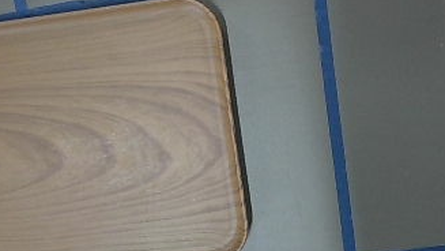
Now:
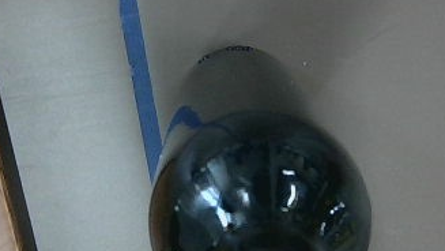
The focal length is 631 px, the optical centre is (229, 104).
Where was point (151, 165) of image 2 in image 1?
[330, 116]
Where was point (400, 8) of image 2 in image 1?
out of view
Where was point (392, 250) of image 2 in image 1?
out of view
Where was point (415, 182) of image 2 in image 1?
out of view
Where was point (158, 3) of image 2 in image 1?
[341, 2]
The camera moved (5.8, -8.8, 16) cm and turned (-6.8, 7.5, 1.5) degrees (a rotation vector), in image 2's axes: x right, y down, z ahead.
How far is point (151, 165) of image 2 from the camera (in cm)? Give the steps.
In image 1: (330, 116)
Lens distortion: small
Corrected for the turn = (330, 116) rotated by (6.8, -7.5, -1.5) degrees = (246, 40)
Disparity in y = 40 − 165 = -125 px
Pixels from centre = 40 − 104 = -64 px
Depth = (focal length × move down − pixels from centre × move ahead) / disparity = (631 × (-8.8) − (-64) × 16) / (-125) = (-5552.8 − (-1024)) / (-125) = -4528.8 / (-125) = 36.2 cm
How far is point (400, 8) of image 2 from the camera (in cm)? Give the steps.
In image 1: out of view, so can't triangulate
Estimated depth ≈ 34.2 cm
